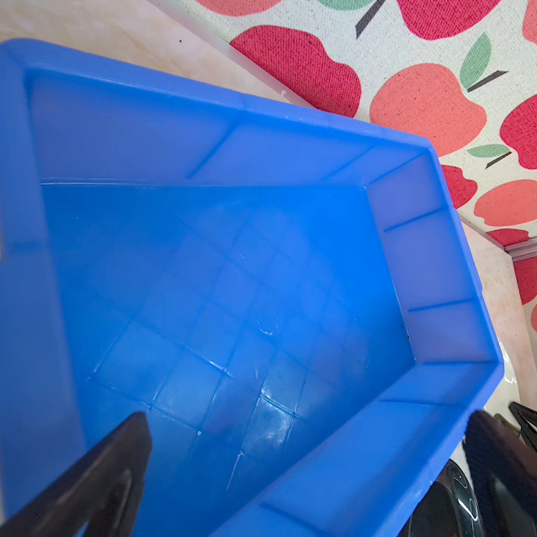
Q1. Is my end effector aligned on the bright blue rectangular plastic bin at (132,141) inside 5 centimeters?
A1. no

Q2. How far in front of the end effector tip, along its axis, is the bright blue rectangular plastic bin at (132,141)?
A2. 12.1 centimeters

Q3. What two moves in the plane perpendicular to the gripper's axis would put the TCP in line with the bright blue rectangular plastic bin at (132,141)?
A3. left: 9.4 centimeters, then up: 5.3 centimeters

